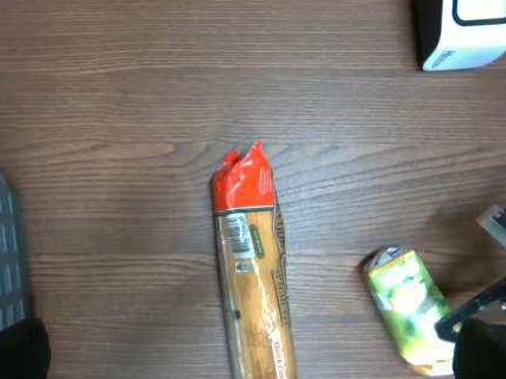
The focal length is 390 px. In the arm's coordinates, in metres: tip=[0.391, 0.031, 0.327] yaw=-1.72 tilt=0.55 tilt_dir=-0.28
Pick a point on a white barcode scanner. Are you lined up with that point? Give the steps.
White barcode scanner: at (469, 17)
Going straight down, the gripper lands at: (221, 263)
Gap right in the image ≈ 0.250 m
Gap up in the image ≈ 0.255 m
Image right, in the arm's axes = (cos(yaw), sin(yaw)) = (cos(-1.72), sin(-1.72)) = (-0.149, -0.989)
Image up, in the arm's axes = (-sin(yaw), cos(yaw)) = (0.989, -0.149)
Move = gap right * image right + gap up * image up = 0.250 * (-0.149, -0.989) + 0.255 * (0.989, -0.149) = (0.215, -0.285) m
Goal = tip + move = (0.391, 0.031) + (0.215, -0.285) = (0.606, -0.254) m
Distance to move = sqrt(0.215^2 + (-0.285)^2) = 0.357 m
Lined up (within 0.02 m)? 0.357 >= 0.02, so no
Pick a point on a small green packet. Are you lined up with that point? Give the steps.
Small green packet: at (411, 302)
Going straight down, the gripper lands at: (221, 263)
Gap right in the image ≈ 0.192 m
Gap up in the image ≈ -0.038 m
Image right, in the arm's axes = (cos(yaw), sin(yaw)) = (cos(-1.72), sin(-1.72)) = (-0.149, -0.989)
Image up, in the arm's axes = (-sin(yaw), cos(yaw)) = (0.989, -0.149)
Move = gap right * image right + gap up * image up = 0.192 * (-0.149, -0.989) + (-0.038) * (0.989, -0.149) = (-0.066, -0.184) m
Goal = tip + move = (0.391, 0.031) + (-0.066, -0.184) = (0.325, -0.153) m
Distance to move = sqrt((-0.066)^2 + (-0.184)^2) = 0.195 m
Lined up (within 0.02 m)? 0.195 >= 0.02, so no
